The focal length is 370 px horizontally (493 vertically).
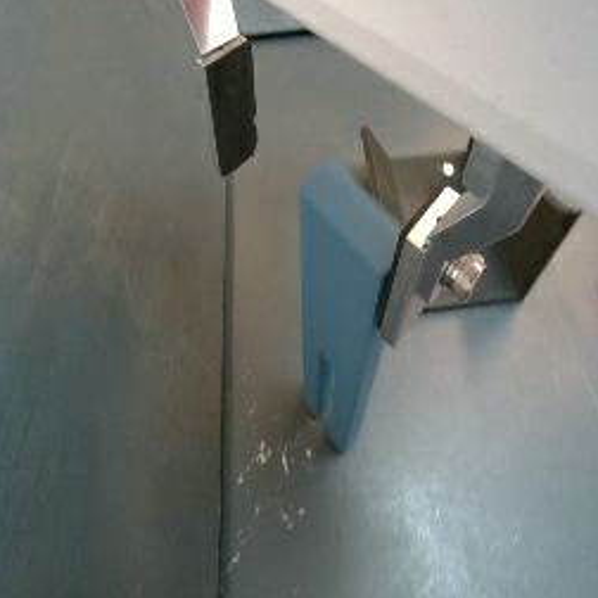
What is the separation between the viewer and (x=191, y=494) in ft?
0.68

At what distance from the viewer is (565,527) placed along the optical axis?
0.713 feet

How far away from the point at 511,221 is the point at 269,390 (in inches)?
7.58

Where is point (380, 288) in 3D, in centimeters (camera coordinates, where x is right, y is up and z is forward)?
(2.6, 0.3, 11.9)

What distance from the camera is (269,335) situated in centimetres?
27.4

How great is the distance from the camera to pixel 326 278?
0.14 meters

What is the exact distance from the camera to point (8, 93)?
21.2 centimetres

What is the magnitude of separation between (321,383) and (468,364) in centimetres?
11.6

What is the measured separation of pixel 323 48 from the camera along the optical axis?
16.60 inches

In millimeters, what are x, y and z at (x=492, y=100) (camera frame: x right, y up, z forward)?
(35, 27, 66)

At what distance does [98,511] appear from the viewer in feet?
0.56

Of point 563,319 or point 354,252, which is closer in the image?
point 354,252

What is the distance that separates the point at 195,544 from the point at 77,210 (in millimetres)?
161

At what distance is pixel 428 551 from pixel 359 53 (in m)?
0.21

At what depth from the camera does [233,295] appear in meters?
0.29

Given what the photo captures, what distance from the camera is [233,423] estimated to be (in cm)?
24.8

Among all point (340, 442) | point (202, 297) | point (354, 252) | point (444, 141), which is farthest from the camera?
point (444, 141)

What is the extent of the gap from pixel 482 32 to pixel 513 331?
0.25m

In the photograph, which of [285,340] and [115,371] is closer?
[115,371]

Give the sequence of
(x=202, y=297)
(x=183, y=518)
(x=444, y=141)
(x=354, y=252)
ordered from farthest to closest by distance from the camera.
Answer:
1. (x=444, y=141)
2. (x=202, y=297)
3. (x=183, y=518)
4. (x=354, y=252)

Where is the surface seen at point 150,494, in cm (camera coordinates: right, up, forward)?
(-7.8, -7.7, 19.1)

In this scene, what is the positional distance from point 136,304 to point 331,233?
5.84 inches

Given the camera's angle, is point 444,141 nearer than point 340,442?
No
